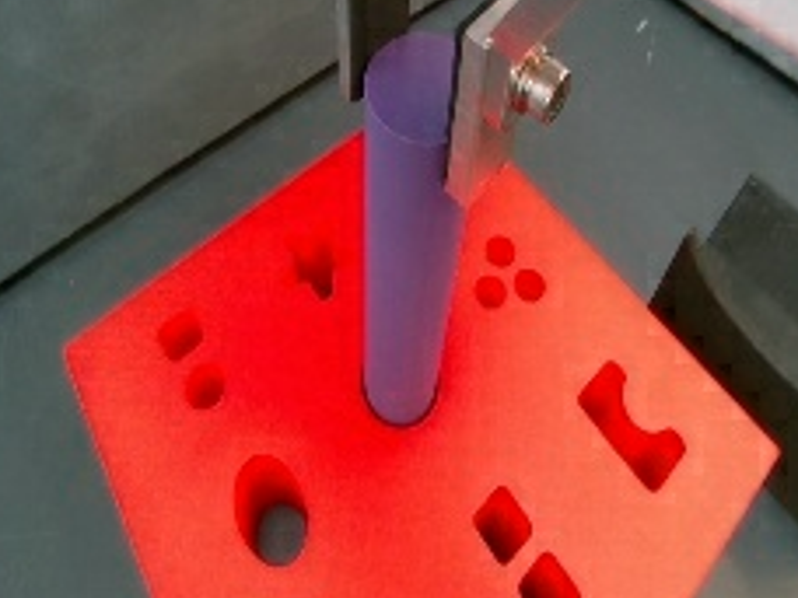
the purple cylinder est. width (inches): 1.1
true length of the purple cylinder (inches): 5.1
